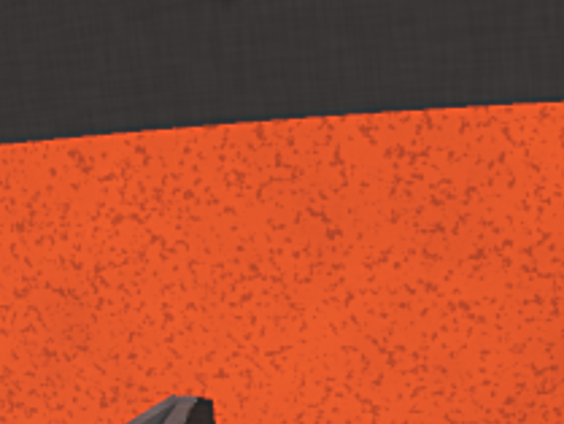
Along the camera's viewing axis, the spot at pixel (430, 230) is 29.0 cm out.
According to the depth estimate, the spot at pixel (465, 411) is 30.8 cm from the camera.
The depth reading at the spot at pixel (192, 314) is 31.8 cm.
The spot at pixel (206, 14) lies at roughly 28.3 cm from the camera.
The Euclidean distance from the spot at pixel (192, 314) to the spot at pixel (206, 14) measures 11.2 cm.
